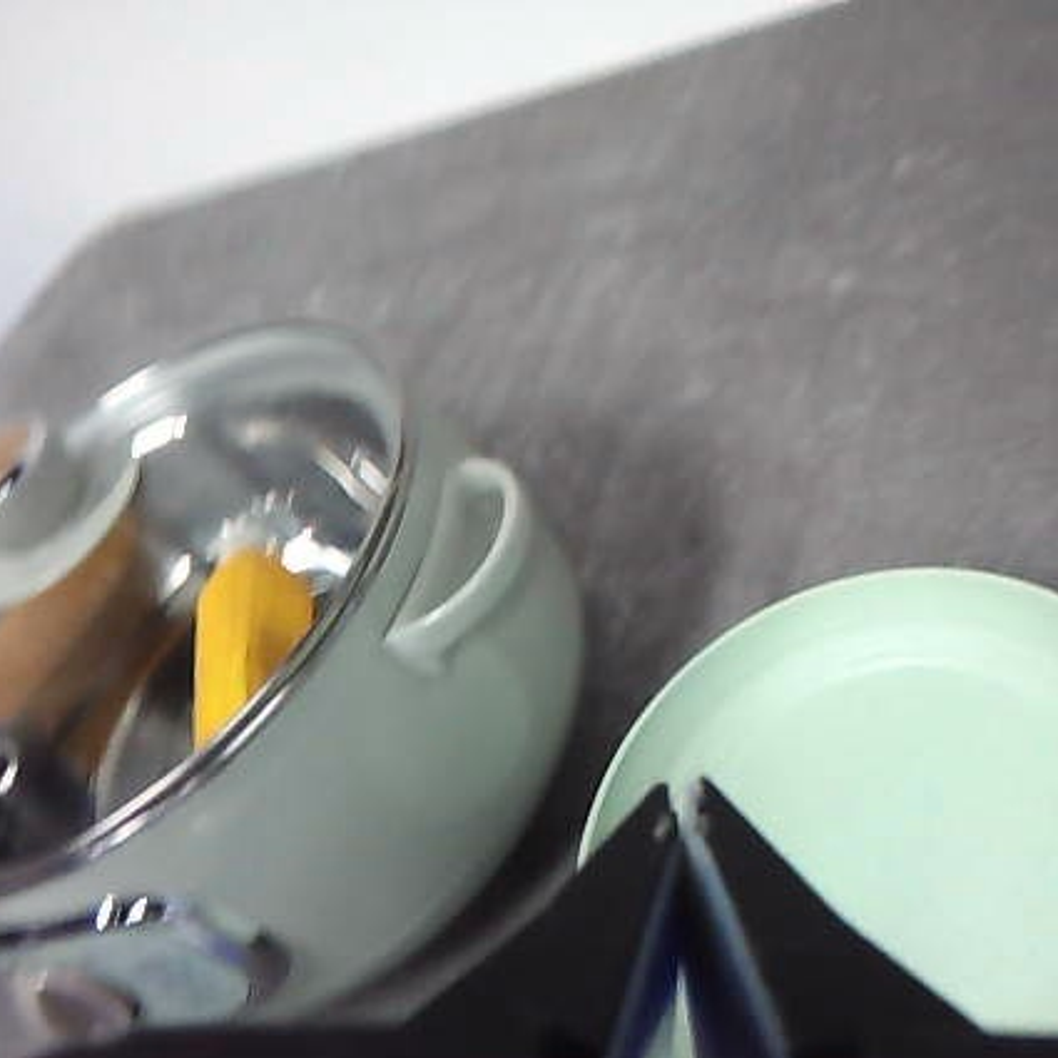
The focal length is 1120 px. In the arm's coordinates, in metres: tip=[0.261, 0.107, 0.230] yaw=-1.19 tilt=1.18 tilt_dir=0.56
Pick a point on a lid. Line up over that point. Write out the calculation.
Lid: pixel (31, 685)
Spot straight below the gripper: below the picture
Gap right in the picture ≈ -0.331 m
Gap up in the picture ≈ 0.210 m
Picture right, in the arm's axes = (cos(yaw), sin(yaw)) = (cos(-1.19), sin(-1.19)) = (0.372, -0.928)
Picture up, in the arm's axes = (-sin(yaw), cos(yaw)) = (0.928, 0.372)
Move = gap right × picture right + gap up × picture up = -0.331 × (0.372, -0.928) + 0.210 × (0.928, 0.372) = (0.072, 0.385) m
Goal = tip + move = (0.261, 0.107) + (0.072, 0.385) = (0.333, 0.492) m
Distance to move = √(0.072² + 0.385²) = 0.392 m
Lined up already (within 0.02 m)? 0.392 ≥ 0.02, so no
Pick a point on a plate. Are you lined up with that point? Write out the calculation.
Plate: pixel (967, 758)
Spot straight below the gripper: below the picture
Gap right in the picture ≈ 0.014 m
Gap up in the picture ≈ 0.141 m
Picture right, in the arm's axes = (cos(yaw), sin(yaw)) = (cos(-1.19), sin(-1.19)) = (0.372, -0.928)
Picture up, in the arm's axes = (-sin(yaw), cos(yaw)) = (0.928, 0.372)
Move = gap right × picture right + gap up × picture up = 0.014 × (0.372, -0.928) + 0.141 × (0.928, 0.372) = (0.136, 0.039) m
Goal = tip + move = (0.261, 0.107) + (0.136, 0.039) = (0.397, 0.146) m
Distance to move = √(0.136² + 0.039²) = 0.141 m
Lined up (within 0.02 m)? 0.141 ≥ 0.02, so no
